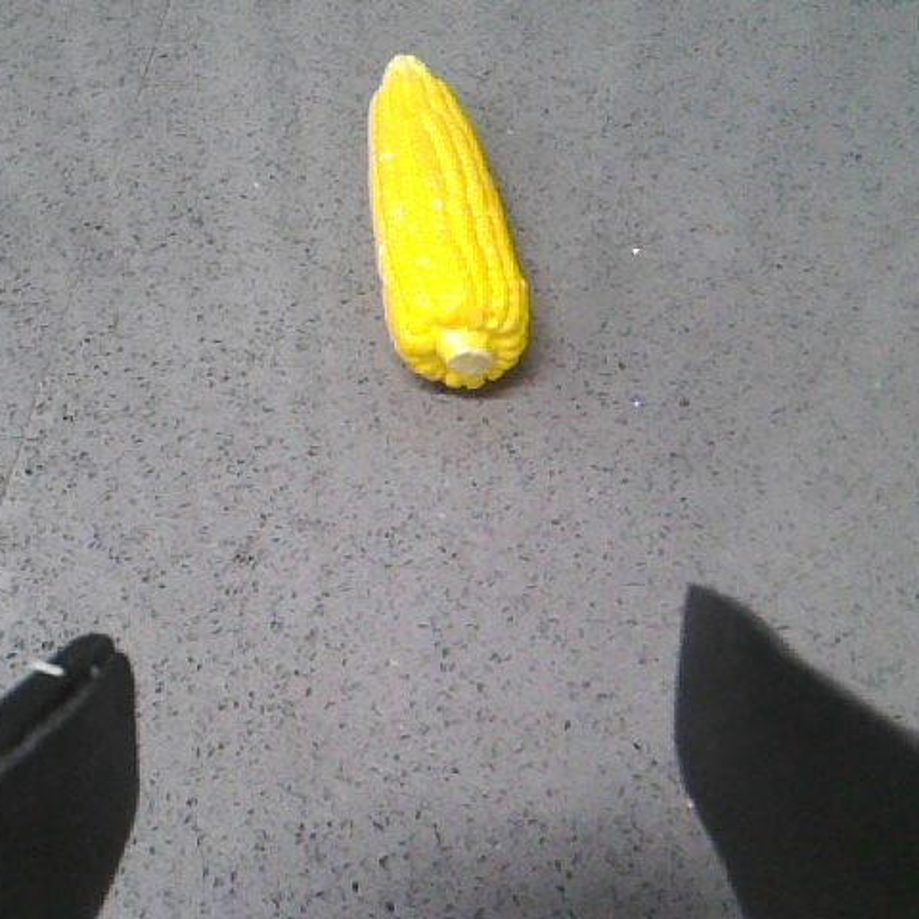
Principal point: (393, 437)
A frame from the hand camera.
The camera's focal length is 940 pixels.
Using the camera axes x right, y down, z forward, what are the x, y, z coordinates of the corn in cm?
1.9, -5.7, 31.9
